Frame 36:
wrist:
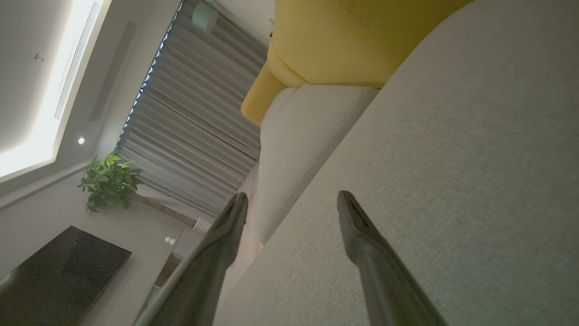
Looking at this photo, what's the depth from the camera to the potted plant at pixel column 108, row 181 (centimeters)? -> Approximately 277 cm.
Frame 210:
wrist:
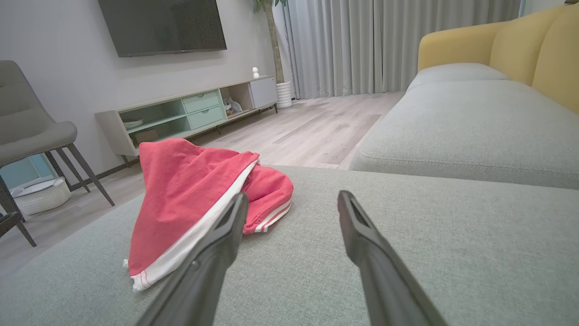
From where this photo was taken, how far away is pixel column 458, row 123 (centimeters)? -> Approximately 56 cm.
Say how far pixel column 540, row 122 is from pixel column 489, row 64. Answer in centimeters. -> Approximately 197 cm.
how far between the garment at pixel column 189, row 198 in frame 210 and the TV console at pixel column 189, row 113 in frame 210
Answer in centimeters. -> Approximately 200 cm.
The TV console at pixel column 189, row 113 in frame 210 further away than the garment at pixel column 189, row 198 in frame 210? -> Yes.
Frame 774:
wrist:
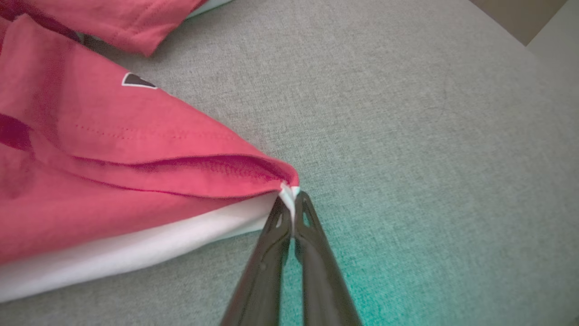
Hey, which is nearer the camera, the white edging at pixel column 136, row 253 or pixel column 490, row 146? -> The white edging at pixel column 136, row 253.
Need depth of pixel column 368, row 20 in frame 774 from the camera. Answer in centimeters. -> Approximately 17 cm.
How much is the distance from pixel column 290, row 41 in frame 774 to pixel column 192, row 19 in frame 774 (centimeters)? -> Approximately 7 cm.
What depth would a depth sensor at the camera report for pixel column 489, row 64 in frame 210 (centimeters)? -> Approximately 186 cm.
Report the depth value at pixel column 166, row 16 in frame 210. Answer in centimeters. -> Approximately 196 cm.
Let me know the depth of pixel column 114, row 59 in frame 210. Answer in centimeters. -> Approximately 177 cm.
